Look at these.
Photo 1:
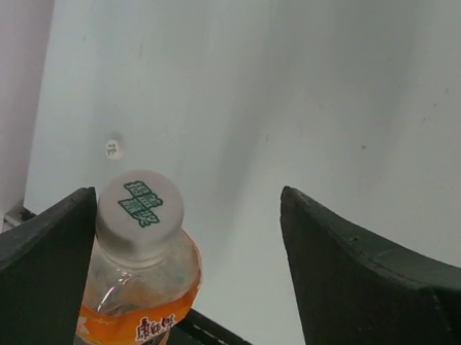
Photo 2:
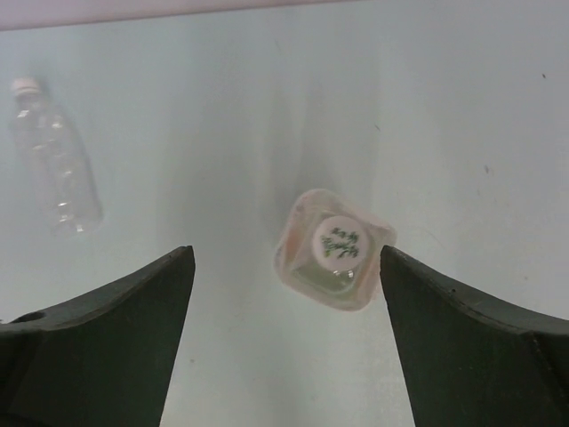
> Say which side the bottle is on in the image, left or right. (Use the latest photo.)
Left
